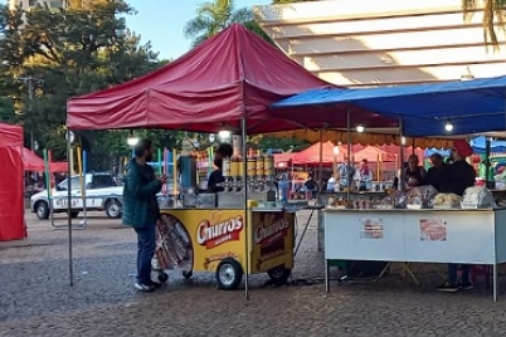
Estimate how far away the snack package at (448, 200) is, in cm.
935.2
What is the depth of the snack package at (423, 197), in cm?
969.5
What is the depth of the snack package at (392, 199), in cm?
987.5
